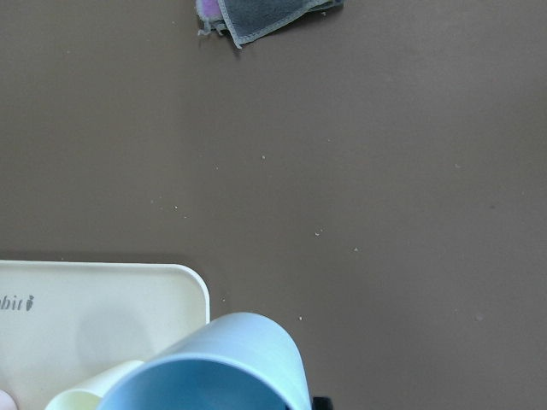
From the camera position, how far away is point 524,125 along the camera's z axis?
320 mm

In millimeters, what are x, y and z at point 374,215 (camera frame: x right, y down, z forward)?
(87, 10, 341)

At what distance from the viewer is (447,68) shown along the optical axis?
1.081ft

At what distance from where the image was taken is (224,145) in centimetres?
36.5

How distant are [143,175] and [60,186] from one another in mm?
91

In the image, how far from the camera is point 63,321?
39.4cm

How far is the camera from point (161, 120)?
14.81 inches

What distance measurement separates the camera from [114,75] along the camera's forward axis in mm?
385

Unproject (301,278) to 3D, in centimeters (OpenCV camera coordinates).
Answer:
(2.4, 6.6, 35.3)

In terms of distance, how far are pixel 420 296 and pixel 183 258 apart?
215 millimetres

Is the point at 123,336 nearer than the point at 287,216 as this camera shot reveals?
No

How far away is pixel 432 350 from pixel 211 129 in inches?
10.81

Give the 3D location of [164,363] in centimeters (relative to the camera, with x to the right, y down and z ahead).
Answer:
(-4.6, 6.7, 16.6)

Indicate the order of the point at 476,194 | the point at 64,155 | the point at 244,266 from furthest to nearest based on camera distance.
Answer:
the point at 64,155 > the point at 244,266 > the point at 476,194

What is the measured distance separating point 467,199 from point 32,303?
42.6 centimetres

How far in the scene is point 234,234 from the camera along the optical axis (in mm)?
364

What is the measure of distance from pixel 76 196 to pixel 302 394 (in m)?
0.330

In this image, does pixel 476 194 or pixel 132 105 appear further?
pixel 132 105

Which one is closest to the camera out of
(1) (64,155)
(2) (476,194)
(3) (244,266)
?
(2) (476,194)

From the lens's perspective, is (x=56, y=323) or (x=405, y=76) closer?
(x=405, y=76)

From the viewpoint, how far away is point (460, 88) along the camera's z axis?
328mm

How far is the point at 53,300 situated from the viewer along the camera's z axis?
0.396 metres

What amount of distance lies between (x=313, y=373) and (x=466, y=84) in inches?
11.03
